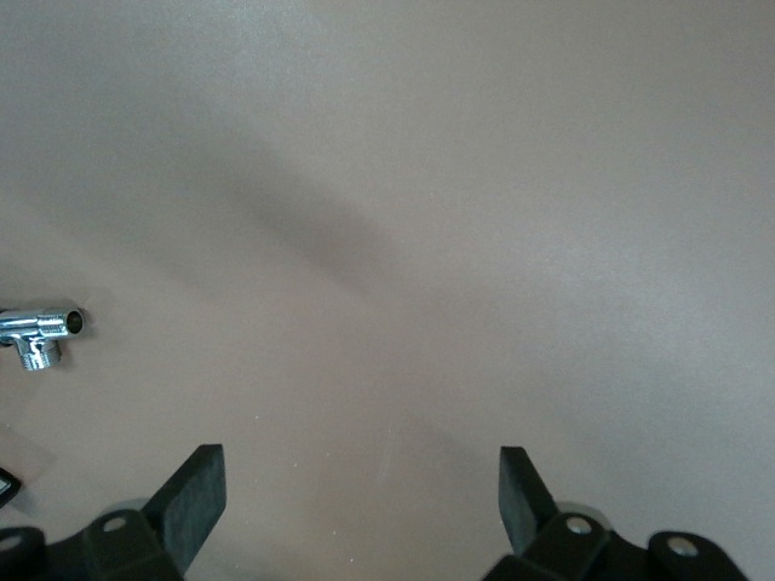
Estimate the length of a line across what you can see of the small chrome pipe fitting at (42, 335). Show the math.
Real size ≈ 3.8 cm
Opposite edges: (39, 307), (46, 367)
Size in pixels = √((46 − 39)² + (367 − 307)²) = 60 px
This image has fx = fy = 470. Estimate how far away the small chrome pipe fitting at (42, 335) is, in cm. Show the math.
Depth = focal length × real size / size in pixels = 470 × 3.8 / 60 = 29.8 cm
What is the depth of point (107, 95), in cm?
26.2
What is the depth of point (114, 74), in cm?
25.9
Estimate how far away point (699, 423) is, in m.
0.295
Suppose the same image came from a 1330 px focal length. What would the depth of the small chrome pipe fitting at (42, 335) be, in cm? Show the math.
Depth = focal length × real size / size in pixels = 1330 × 3.8 / 60 = 84.2 cm
